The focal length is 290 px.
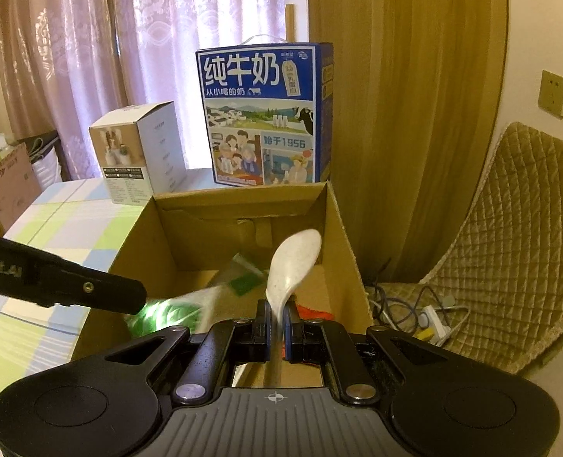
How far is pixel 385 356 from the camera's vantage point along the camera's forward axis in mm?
69

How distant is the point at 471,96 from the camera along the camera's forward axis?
0.544m

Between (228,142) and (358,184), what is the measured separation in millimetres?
339

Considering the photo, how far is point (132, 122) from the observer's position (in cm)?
43.1

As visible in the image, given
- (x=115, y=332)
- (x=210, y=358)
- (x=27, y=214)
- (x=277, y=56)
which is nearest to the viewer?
(x=210, y=358)

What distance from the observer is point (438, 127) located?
23.59 inches

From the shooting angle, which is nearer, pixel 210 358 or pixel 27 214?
pixel 210 358

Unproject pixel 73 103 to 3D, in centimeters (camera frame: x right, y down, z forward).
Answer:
(-115.4, -71.4, 120.6)

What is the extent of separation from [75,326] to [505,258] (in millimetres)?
809

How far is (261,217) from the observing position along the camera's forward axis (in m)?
0.341

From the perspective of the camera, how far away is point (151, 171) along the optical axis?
1.636 feet

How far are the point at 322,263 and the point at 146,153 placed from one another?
362mm

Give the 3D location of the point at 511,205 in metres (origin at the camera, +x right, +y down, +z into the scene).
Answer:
(0.507, -0.057, 0.492)

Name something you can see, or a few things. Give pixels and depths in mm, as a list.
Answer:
- white spoon (295, 260): 160 mm
- box (237, 194): 324 mm
- quilted chair (509, 241): 492 mm

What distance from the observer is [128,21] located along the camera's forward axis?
0.989 metres

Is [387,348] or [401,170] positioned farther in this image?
[401,170]

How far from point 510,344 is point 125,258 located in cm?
69.2

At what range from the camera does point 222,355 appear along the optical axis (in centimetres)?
7.4
